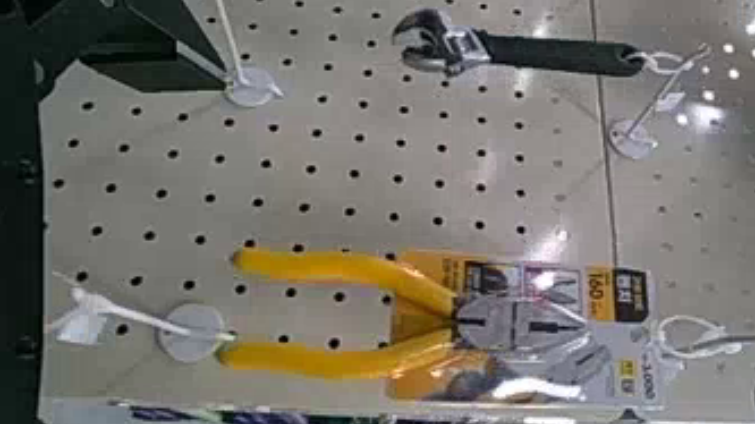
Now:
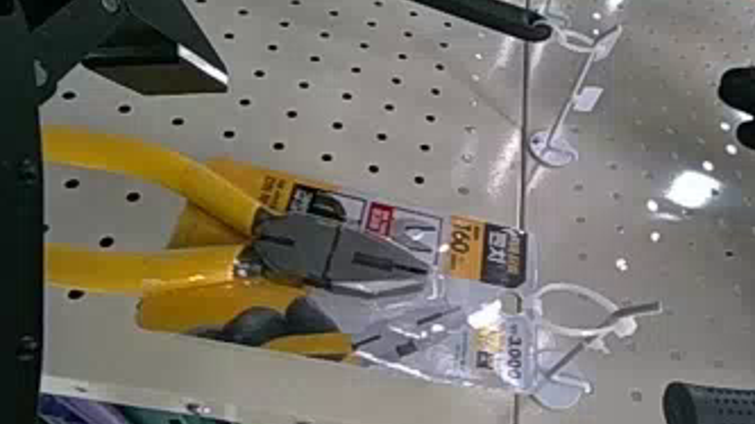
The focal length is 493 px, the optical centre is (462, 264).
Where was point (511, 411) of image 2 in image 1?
hidden
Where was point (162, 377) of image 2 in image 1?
[363, 398]
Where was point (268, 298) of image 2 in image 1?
[470, 363]
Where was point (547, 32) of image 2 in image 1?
[640, 65]
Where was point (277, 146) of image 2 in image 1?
[396, 177]
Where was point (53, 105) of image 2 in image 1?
[212, 171]
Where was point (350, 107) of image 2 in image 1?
[449, 127]
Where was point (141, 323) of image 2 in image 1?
[391, 396]
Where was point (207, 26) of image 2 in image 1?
[307, 60]
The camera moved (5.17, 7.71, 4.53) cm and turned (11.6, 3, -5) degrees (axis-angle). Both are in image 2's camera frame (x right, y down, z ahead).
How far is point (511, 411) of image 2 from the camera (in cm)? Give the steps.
Match in image 1: hidden, so can't triangulate
Depth ≈ 24.8 cm
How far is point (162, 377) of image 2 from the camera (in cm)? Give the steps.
Match in image 1: (363, 398)
Lens distortion: small
Without the rotation = (363, 398) rotated by (-11.6, -3, 5) degrees = (310, 504)
Shift in x = 310 - 162 = 148 px
Pixels from centre = 310 - 462 = -152 px
Depth = (focal length · move right - pixels from centre · move ahead) / shift = (493 · 5.17 - (-152) · 4.53) / 148 = (2548.81 - (-688.56)) / 148 = 3237.37 / 148 = 21.9 cm
